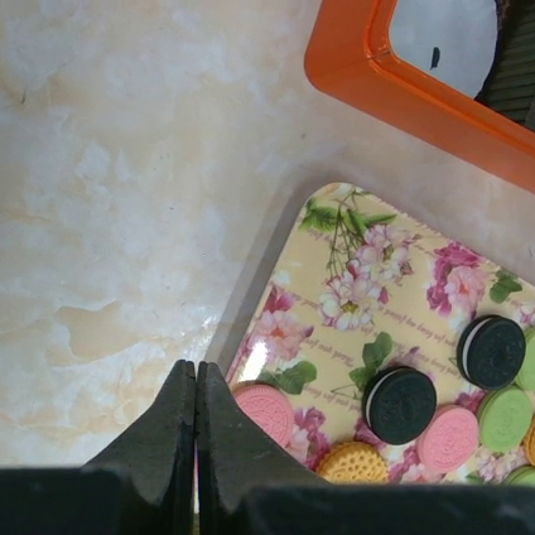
Query: If a crop mistakenly cut the black cookie seen at (x=401, y=394) out of the photo, which half was kept, left or right?
Result: left
Query: If crop_x is updated from the pink cookie seen at (x=446, y=444)'s center x to the orange cookie seen at (x=353, y=463)'s center x, does the crop move toward the right or left?
Result: left
Query: Mirror this picture across its horizontal midline: is the floral tray seen at (x=379, y=290) now left or right of centre?
Result: right
